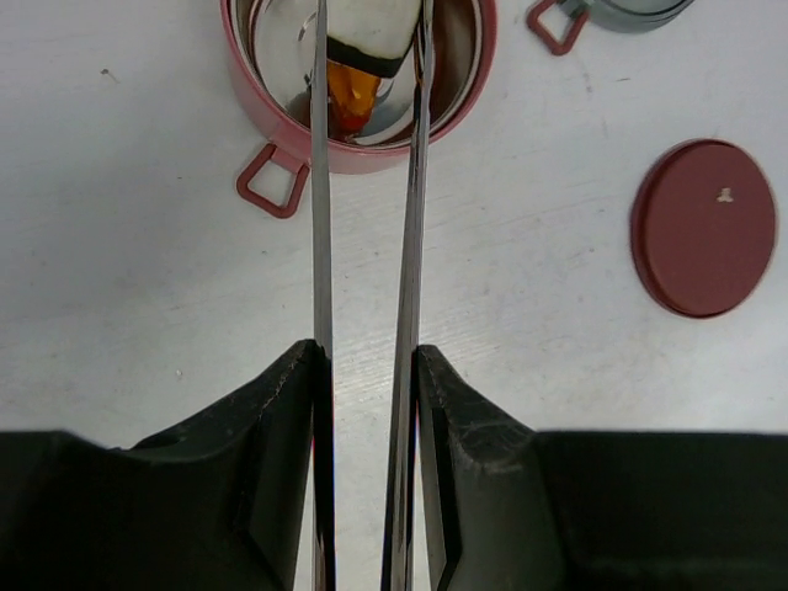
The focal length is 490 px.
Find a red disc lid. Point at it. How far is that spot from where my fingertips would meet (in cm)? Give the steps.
Where the fingertips would meet: at (367, 354), depth ≈ 14.9 cm
Red disc lid: at (704, 216), depth ≈ 37.6 cm
Forward = object depth − fingertip depth = 37.6 − 14.9 = 22.7 cm
Right of the fingertips ≈ 25.7 cm
Down from the fingertips ≈ -8.3 cm
Distance = √(forward² + right² + down²) = √(22.7² + 25.7² + (-8.3)²) = 35.3 cm
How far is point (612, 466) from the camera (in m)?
0.032
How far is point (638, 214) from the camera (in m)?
0.368
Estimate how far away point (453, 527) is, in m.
0.070
